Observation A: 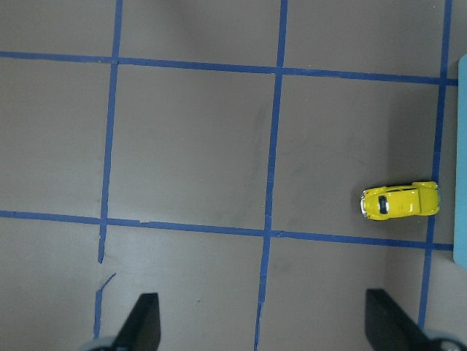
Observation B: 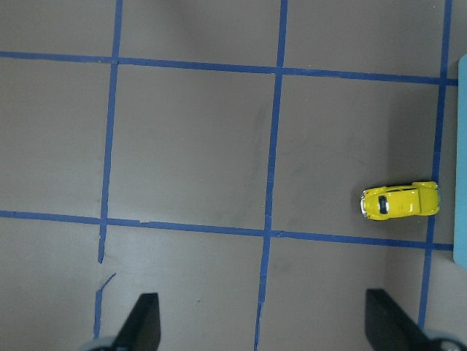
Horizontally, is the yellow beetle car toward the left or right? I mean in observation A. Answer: Right.
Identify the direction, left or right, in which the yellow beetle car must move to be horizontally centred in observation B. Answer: Left.
